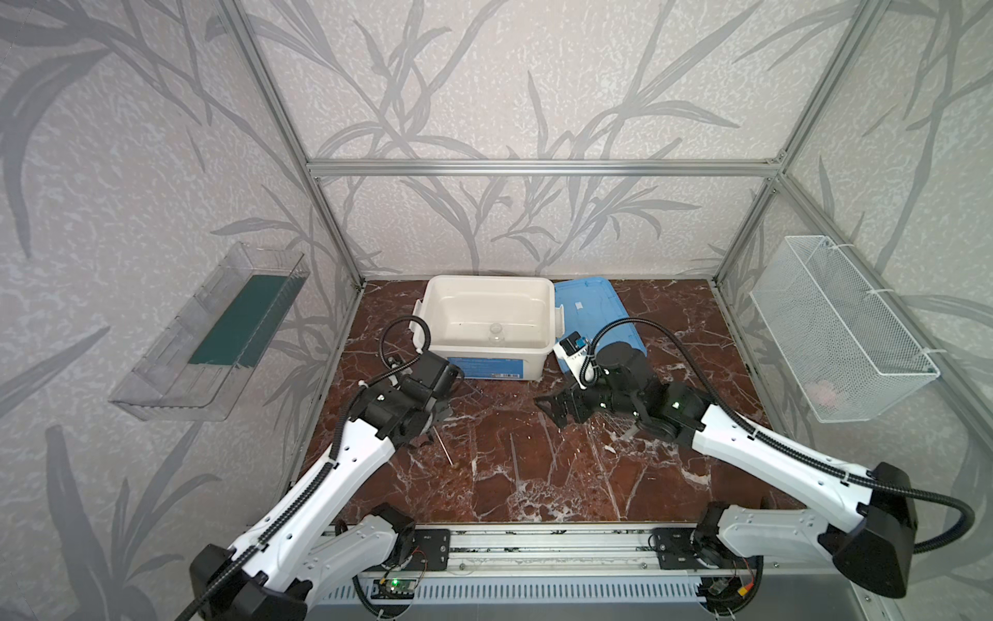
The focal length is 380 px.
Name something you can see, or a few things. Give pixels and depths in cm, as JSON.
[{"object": "white wire mesh basket", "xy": [851, 355], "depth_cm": 64.2}, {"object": "aluminium base rail", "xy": [623, 551], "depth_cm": 78.6}]
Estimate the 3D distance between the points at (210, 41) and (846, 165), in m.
1.275
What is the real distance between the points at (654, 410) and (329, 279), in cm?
98.5
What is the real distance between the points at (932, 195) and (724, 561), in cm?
71.8
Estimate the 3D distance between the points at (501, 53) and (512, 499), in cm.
94.0
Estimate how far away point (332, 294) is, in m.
1.145
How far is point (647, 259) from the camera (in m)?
1.232
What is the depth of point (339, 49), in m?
0.785
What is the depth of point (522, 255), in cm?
122.1
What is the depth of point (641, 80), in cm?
83.8
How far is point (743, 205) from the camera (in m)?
1.080
